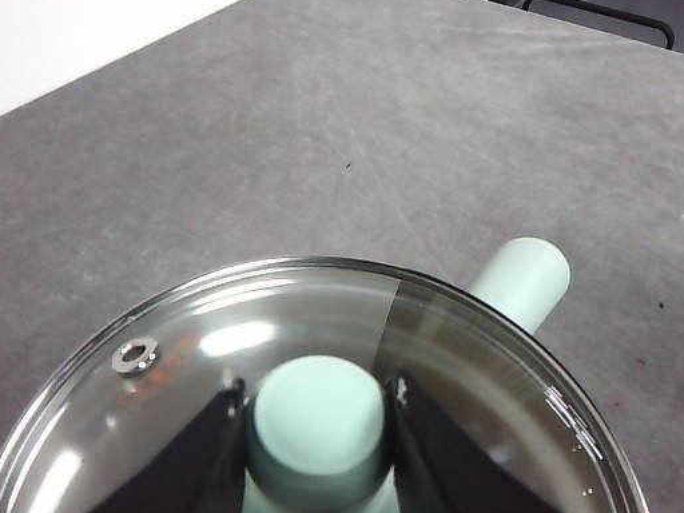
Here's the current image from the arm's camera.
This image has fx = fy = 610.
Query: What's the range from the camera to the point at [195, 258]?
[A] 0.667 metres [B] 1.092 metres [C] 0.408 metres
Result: C
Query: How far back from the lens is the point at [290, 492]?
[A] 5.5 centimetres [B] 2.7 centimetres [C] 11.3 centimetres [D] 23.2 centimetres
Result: C
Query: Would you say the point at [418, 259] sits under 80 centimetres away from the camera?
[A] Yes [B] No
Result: A
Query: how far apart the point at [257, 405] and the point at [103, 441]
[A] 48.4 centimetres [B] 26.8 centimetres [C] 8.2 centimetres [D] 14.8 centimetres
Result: C
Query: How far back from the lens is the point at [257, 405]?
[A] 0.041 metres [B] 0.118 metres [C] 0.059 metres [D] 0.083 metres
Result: B
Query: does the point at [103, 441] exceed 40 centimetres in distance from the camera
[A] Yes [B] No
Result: B
